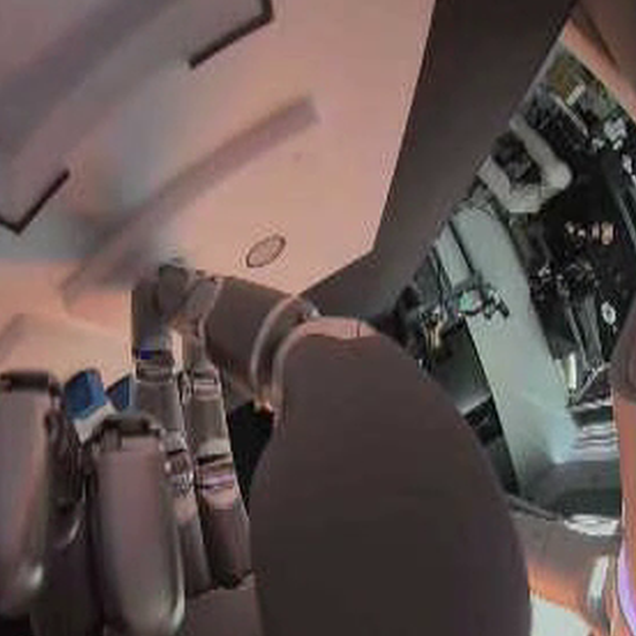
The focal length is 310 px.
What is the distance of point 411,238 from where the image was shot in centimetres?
30.4

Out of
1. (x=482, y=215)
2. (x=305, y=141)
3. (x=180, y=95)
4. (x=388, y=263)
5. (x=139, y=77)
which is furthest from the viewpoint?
(x=482, y=215)

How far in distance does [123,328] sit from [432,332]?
1.513m

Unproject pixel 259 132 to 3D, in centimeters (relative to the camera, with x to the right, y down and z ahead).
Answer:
(-1.8, -5.0, 9.8)

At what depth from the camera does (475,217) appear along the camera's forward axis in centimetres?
267.1

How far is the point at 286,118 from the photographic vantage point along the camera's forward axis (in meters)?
0.100

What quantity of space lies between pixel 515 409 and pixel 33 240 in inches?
126.12

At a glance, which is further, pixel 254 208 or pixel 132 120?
pixel 254 208

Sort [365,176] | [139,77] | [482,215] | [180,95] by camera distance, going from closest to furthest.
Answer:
[139,77]
[180,95]
[365,176]
[482,215]

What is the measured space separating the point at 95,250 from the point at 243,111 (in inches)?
2.46

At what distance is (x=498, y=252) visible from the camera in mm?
2627

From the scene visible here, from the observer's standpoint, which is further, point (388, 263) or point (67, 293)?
point (388, 263)

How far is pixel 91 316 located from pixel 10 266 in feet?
0.155

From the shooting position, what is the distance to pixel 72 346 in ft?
0.383

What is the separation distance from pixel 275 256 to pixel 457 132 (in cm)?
12.7

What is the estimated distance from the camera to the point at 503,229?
2639 millimetres

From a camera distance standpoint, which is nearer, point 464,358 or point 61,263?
point 61,263

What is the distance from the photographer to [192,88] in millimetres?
72

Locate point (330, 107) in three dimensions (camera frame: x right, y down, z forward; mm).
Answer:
(6, -62, 108)

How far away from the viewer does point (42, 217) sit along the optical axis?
66 millimetres

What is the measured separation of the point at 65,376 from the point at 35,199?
0.382ft

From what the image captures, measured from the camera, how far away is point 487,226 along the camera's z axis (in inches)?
104.62

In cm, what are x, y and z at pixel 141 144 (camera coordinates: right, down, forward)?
(-4.6, -4.1, 7.4)
